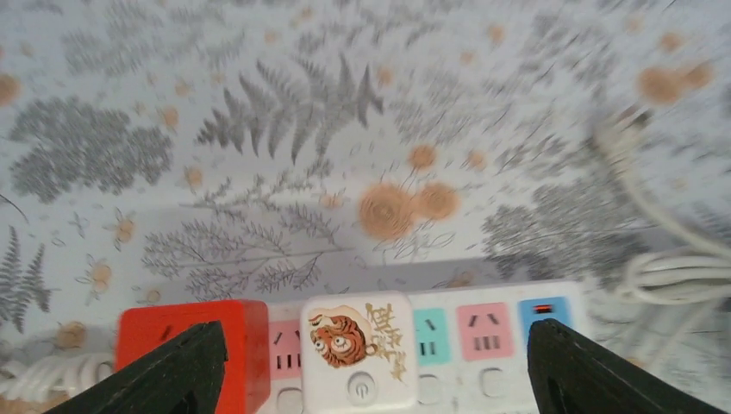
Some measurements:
In this image, is the white power strip less than 9.9 cm from the tips of the fingers?
=> no
Question for the scene: gripper goes 4 cm ahead in its facing direction — is the red adapter block still beyond it?
=> yes
How far do I need to slide sideways to line up with the red adapter block, in centimeters?
=> 10.6 cm to the left
